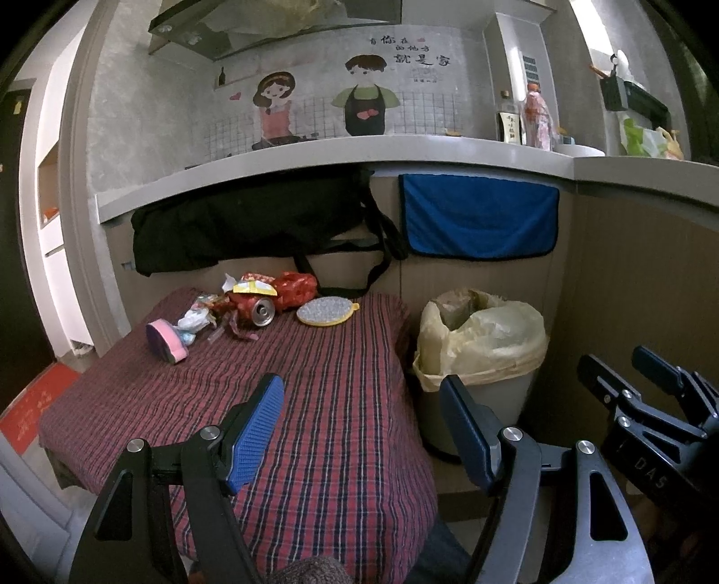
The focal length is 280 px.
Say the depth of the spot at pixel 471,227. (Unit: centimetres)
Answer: 52
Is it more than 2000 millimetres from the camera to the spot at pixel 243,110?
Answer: Nope
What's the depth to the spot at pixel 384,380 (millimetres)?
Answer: 348
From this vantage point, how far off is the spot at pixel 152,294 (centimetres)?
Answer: 69
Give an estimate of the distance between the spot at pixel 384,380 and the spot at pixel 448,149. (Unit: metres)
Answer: 0.43
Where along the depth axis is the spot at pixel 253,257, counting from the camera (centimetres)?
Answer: 61
